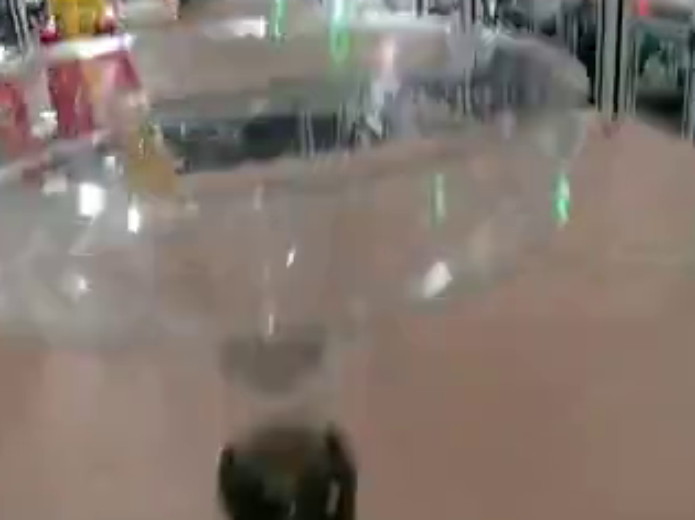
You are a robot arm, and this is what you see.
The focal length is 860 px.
Prompt: How much farther into the scene does point [475, 413] lie than point [625, 507]?
Response: ~0.120 m

Prompt: Between point [440, 183] and point [228, 93], how far is it?
Response: ~0.187 m

Prompt: Tell me: point [338, 104] or point [332, 448], which is nearer the camera?
Response: point [332, 448]

Prompt: Estimate depth: point [228, 93].
Response: ~0.315 m

Prompt: I'm wondering how far point [338, 104] is from point [625, 507].
Response: ~0.402 m

Prompt: How far off is point [440, 183] from whoever took this picture?
Response: ~0.144 m

